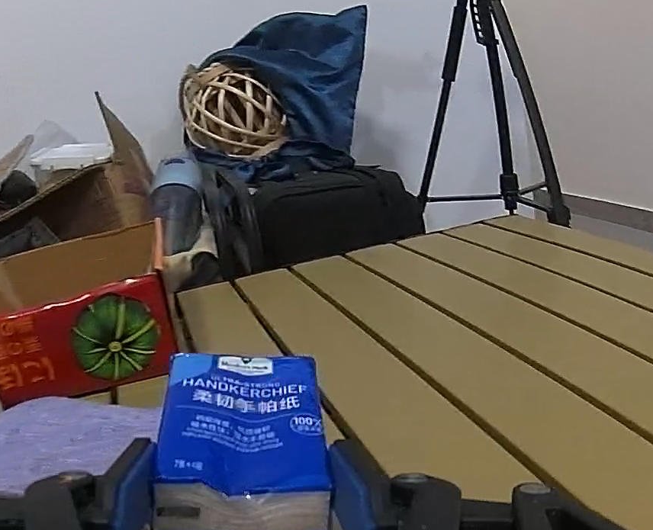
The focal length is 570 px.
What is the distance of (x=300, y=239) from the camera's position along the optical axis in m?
0.78

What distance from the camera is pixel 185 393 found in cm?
14.3

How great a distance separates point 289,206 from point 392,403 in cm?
50.9

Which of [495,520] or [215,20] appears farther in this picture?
[215,20]

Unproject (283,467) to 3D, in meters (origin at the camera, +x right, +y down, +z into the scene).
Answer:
(-0.009, 0.047, 0.126)

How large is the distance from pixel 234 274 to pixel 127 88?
0.61 m

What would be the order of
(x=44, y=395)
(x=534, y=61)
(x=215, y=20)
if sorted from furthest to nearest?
(x=534, y=61), (x=215, y=20), (x=44, y=395)

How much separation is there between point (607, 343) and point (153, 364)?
293 mm

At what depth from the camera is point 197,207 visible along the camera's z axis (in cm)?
71.7

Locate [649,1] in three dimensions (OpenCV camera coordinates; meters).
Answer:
(1.270, -1.023, 1.755)

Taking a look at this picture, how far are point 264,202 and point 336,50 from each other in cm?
35.6

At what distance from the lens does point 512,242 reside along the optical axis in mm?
551

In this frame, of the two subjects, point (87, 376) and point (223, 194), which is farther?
point (223, 194)

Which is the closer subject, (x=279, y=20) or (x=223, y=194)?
(x=223, y=194)

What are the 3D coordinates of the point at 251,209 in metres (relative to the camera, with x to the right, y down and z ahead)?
(-0.077, -0.058, 0.581)

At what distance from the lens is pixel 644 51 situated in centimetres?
185.5

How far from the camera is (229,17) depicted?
1.08 metres

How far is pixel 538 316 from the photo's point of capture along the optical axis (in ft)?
1.23

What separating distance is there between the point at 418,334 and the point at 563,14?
7.655 ft

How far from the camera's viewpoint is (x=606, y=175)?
88.16 inches

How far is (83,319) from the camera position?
0.34m

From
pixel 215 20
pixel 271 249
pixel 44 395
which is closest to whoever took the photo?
pixel 44 395

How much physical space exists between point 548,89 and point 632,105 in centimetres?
45.1
